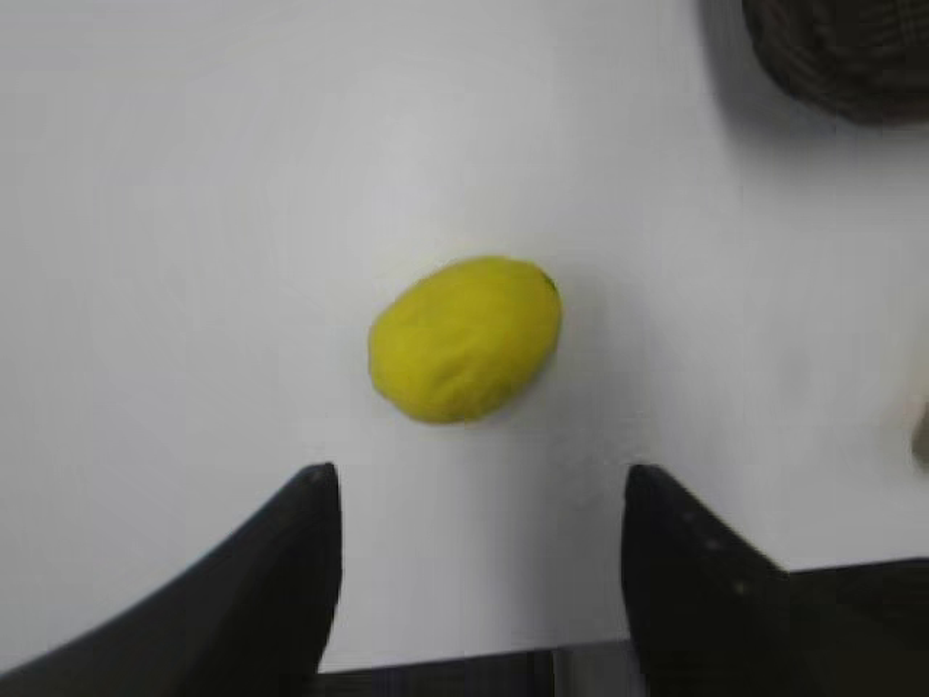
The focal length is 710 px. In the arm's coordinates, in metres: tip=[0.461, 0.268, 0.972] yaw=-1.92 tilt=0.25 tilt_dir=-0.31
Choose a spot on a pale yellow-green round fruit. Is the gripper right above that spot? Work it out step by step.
Pale yellow-green round fruit: pixel (465, 339)
Where the gripper would land: (480, 363)
Gap right in the image: about -0.006 m
Gap up in the image: about 0.011 m
Image right, in the arm's axes = (cos(yaw), sin(yaw)) = (cos(-1.92), sin(-1.92)) = (-0.342, -0.940)
Image up, in the arm's axes = (-sin(yaw), cos(yaw)) = (0.940, -0.342)
Move = gap right * image right + gap up * image up = -0.006 * (-0.342, -0.940) + 0.011 * (0.940, -0.342) = (0.012, 0.002) m
Target = tip + move = (0.461, 0.268) + (0.012, 0.002) = (0.473, 0.270) m
Distance to move = sqrt(0.012^2 + 0.002^2) = 0.012 m
Lined up (within 0.02 m)? 0.012 < 0.02, so yes
